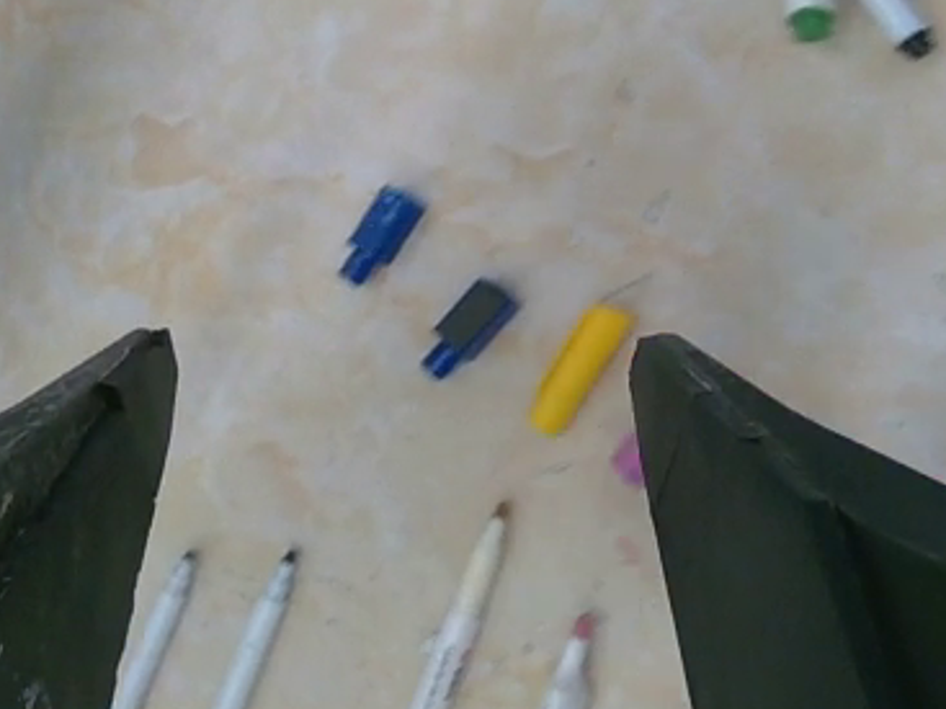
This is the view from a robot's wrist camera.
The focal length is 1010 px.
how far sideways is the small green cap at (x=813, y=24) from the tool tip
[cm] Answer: My estimate is 10.7 centimeters to the right.
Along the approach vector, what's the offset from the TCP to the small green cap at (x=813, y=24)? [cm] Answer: 13.4 centimeters from the fingertips.
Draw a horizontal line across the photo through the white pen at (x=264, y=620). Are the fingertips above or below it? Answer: The fingertips appear above the white pen at (x=264, y=620) in the photo.
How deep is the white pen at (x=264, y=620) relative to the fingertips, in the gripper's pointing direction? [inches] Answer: About 1.1 inches.
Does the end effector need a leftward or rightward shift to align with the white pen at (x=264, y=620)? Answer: Left, no doubt.
